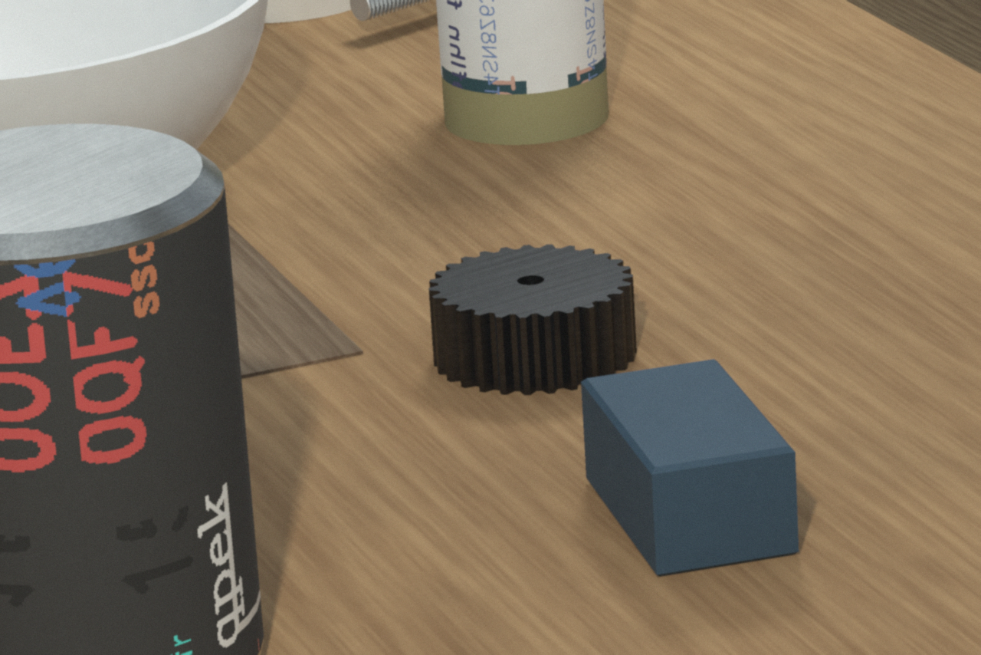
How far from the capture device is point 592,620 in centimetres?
89.4

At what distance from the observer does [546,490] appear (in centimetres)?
96.0

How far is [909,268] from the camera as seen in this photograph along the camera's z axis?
1078 millimetres

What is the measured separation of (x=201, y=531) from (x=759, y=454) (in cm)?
13.1

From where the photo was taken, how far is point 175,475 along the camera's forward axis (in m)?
0.84

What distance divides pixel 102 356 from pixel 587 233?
312 mm

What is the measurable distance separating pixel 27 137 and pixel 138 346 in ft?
0.22

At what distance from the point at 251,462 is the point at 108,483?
154 mm

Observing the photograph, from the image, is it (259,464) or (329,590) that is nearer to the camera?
(329,590)

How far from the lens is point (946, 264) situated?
1079 mm

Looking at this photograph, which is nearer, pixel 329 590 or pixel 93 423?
pixel 93 423

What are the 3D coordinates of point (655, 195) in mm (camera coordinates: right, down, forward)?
(45, -36, 1140)

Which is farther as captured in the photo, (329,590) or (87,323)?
(329,590)

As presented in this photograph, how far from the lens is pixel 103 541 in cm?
83.6

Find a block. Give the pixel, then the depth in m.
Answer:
(690, 467), 0.904 m

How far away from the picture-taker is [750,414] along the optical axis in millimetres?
927

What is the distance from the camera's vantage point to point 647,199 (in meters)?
1.14

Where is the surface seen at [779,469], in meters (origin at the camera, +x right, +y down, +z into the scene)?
(0.062, 0.031, 0.909)
